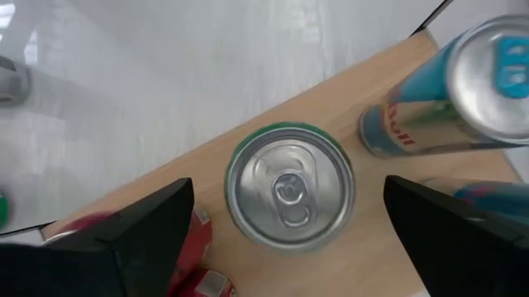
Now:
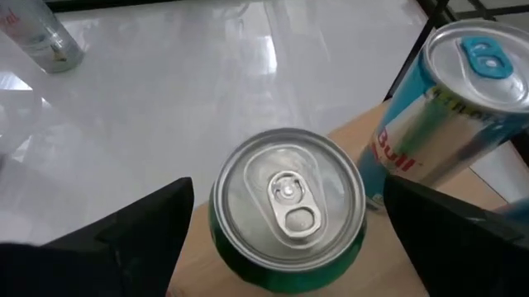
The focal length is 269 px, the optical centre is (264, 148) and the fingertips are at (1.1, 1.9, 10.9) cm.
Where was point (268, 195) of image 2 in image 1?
[272, 190]
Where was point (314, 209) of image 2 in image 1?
[309, 207]
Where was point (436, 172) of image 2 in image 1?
[426, 151]
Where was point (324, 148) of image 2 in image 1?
[327, 150]
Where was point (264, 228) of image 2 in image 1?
[266, 215]
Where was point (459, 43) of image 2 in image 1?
[497, 41]
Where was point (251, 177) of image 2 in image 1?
[259, 171]
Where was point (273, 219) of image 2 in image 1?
[273, 211]
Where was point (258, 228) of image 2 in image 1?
[261, 214]
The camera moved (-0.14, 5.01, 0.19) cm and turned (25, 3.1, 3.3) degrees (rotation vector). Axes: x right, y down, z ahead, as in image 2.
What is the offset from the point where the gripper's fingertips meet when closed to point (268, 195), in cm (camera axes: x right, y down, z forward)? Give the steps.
In image 1: (272, 190)
Lens distortion: small
Corrected for the turn = (272, 190) rotated by (-25, -3.1, -3.3) degrees = (264, 328)
Disparity in y = 328 − 195 = 133 px
Pixels from centre = 328 − 148 = 180 px
Depth = (focal length × move down − pixels from centre × move ahead) / disparity = (269 × 5.01 − 180 × 0.19) / 133 = (1347.69 − 34.2) / 133 = 1313.49 / 133 = 9.9 cm
Right of the camera = (x − centre x) × depth / focal length = (268 − 264) × 9.9 / 269 = 0.1 cm
Down from the camera = (y − centre y) × depth / focal length = (195 − 148) × 9.9 / 269 = 1.7 cm
From the fingertips = (right, down, depth) − fingertips = (0.1, 1.7, 9.9) − (1.1, 1.9, 10.9) = (-1.0, -0.2, -1.0) cm
Between the fingers? yes
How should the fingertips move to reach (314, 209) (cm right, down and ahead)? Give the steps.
In image 1: (309, 207)
Lens distortion: small
Corrected for the turn = (309, 207) rotated by (-25, -3.1, -3.3) degrees = (310, 349)
Disparity in y = 349 − 209 = 140 px
Pixels from centre = 349 − 148 = 201 px
Depth = (focal length × move down − pixels from centre × move ahead) / disparity = (269 × 5.01 − 201 × 0.19) / 140 = (1347.69 − 38.19) / 140 = 1309.5 / 140 = 9.4 cm
Right of the camera = (x − centre x) × depth / focal length = (314 − 264) × 9.4 / 269 = 1.7 cm
Down from the camera = (y − centre y) × depth / focal length = (209 − 148) × 9.4 / 269 = 2.1 cm
From the fingertips = (right, down, depth) − fingertips = (1.7, 2.1, 9.4) − (1.1, 1.9, 10.9) = (0.6, 0.2, -1.5) cm
Between the fingers? yes
